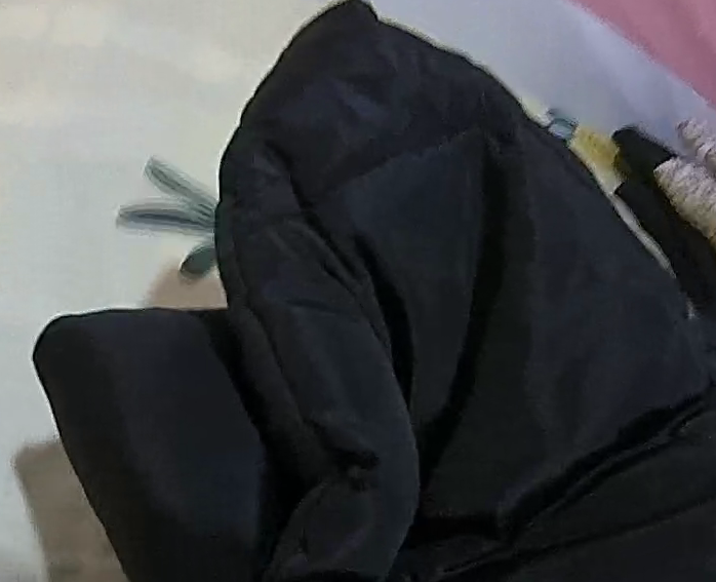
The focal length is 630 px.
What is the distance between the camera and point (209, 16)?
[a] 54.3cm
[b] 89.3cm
a
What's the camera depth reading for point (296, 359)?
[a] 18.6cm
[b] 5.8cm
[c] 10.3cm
c
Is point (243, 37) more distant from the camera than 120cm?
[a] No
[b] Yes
a
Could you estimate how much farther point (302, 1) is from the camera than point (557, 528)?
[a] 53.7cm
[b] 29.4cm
a
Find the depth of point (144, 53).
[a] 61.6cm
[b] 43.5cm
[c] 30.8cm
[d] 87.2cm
b
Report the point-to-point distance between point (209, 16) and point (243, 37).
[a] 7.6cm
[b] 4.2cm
b
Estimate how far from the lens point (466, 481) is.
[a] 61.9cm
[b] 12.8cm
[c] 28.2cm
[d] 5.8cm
b
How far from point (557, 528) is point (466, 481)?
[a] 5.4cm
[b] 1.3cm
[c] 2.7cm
c
